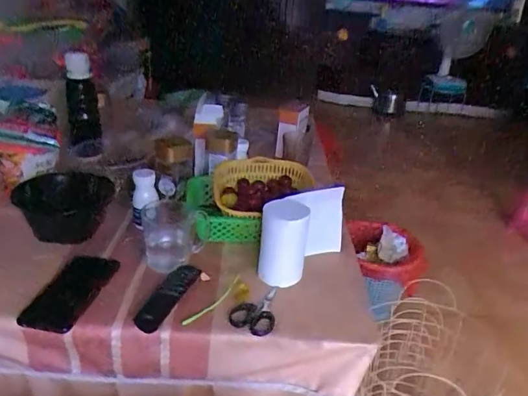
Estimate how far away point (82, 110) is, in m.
1.054
